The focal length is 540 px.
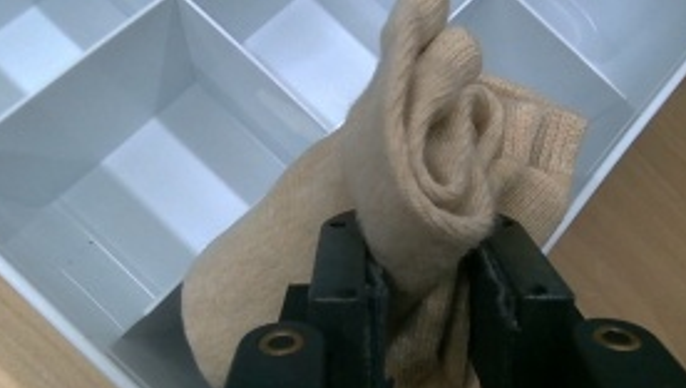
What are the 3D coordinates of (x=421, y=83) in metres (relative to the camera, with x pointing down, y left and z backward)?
(-0.017, -0.012, -0.082)

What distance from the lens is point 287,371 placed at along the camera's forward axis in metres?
0.06

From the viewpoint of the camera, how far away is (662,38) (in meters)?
0.20

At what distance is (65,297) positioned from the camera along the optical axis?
133mm

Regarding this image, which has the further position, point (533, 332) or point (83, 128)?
point (83, 128)

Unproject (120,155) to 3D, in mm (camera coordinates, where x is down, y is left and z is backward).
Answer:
(-14, 80, -199)

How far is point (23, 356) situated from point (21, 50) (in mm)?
109

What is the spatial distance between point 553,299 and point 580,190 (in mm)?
80

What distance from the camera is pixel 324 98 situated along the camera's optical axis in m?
0.22

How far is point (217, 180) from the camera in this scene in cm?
20.2

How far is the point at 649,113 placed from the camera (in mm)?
146

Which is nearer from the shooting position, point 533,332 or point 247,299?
point 533,332

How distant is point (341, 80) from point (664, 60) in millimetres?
116

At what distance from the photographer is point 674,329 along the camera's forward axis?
0.699ft

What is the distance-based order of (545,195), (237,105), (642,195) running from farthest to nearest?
1. (642,195)
2. (237,105)
3. (545,195)

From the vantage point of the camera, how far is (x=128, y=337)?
0.14 meters

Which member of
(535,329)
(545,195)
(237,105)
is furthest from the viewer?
(237,105)

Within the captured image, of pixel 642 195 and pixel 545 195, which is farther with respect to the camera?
pixel 642 195

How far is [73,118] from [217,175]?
0.05 meters

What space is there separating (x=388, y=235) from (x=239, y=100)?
12.1cm

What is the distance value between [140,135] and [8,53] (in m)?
0.06

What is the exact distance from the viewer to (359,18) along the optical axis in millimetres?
228

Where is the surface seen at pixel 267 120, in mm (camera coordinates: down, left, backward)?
(-24, 25, -184)
